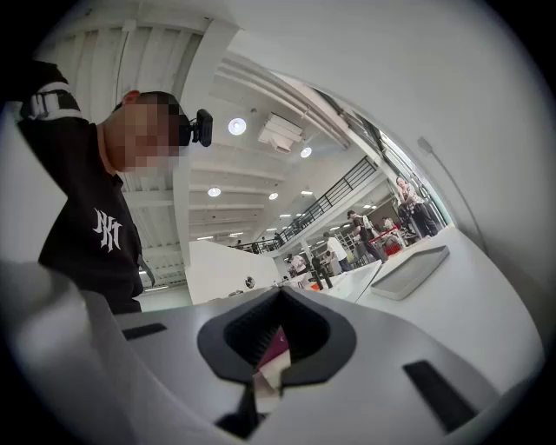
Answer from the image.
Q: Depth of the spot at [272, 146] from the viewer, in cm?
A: About 441.7 centimeters.
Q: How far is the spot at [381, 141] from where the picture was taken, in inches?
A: About 88.6 inches.
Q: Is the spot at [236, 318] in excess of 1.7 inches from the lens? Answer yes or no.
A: Yes.
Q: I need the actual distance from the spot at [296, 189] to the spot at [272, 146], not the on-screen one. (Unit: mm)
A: About 2325 millimeters.
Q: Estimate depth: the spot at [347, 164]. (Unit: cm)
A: About 497.9 centimeters.
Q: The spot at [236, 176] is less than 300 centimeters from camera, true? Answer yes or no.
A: No.
